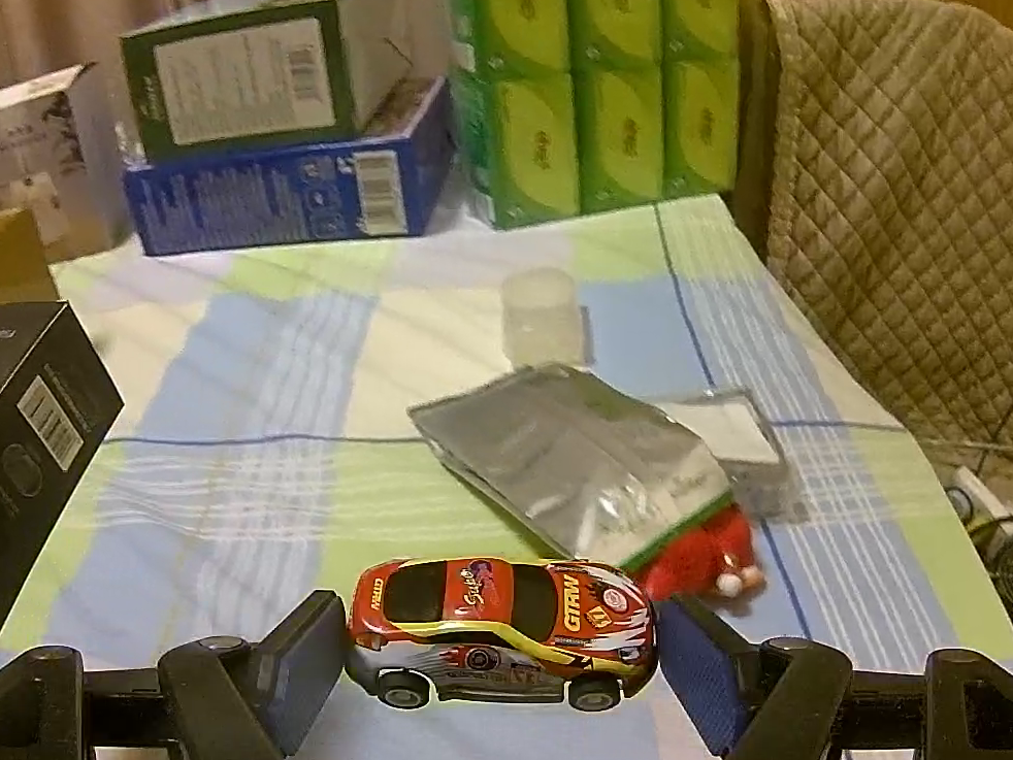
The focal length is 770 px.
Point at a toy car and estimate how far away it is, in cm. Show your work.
Location: (485, 629)
Endpoints: (351, 632), (653, 636)
Size in the image = √((653 − 351)² + (636 − 632)²) = 302 px
Actual size ≈ 5.4 cm
Distance from the camera = focal length × actual size / size in the image = 770 × 5.4 / 302 = 13.8 cm
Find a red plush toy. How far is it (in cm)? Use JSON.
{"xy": [709, 559], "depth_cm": 31.6}
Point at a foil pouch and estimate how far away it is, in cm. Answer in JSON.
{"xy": [565, 452], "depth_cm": 34.4}
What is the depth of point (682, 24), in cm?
58.3
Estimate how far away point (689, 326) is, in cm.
51.1
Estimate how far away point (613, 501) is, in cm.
31.5
